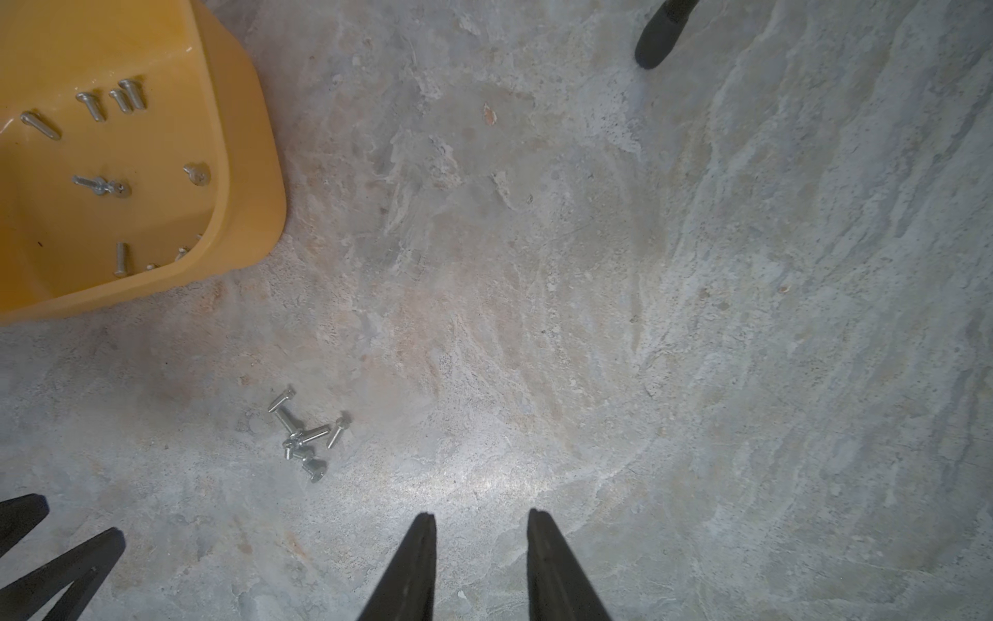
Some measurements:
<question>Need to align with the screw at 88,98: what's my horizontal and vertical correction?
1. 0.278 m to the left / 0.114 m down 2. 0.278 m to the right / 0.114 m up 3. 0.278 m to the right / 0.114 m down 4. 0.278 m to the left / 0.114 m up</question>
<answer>4.</answer>
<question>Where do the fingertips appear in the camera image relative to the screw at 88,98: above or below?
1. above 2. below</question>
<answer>2.</answer>
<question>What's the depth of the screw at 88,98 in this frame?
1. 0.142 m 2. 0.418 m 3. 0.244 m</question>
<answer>3.</answer>
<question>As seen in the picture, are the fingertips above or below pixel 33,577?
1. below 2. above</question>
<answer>2.</answer>
